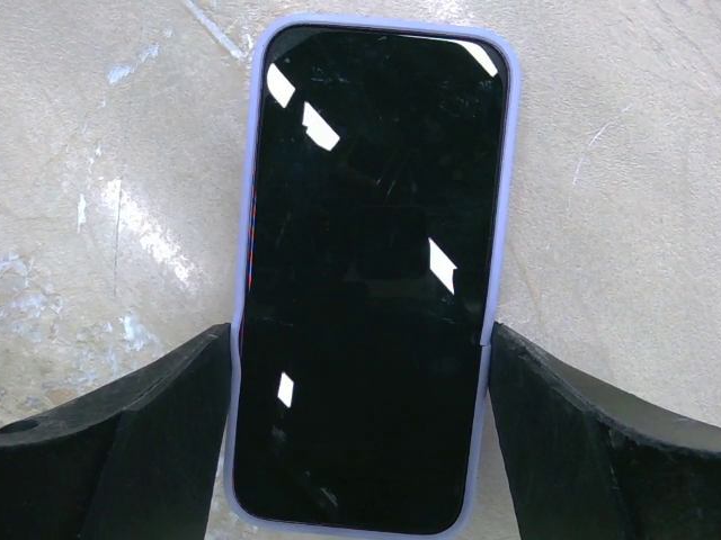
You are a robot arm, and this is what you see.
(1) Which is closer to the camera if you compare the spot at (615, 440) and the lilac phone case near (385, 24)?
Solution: The spot at (615, 440).
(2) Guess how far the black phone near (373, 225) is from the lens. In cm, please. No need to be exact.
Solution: It's about 14 cm away.
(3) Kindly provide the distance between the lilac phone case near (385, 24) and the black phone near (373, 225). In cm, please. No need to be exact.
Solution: 6 cm
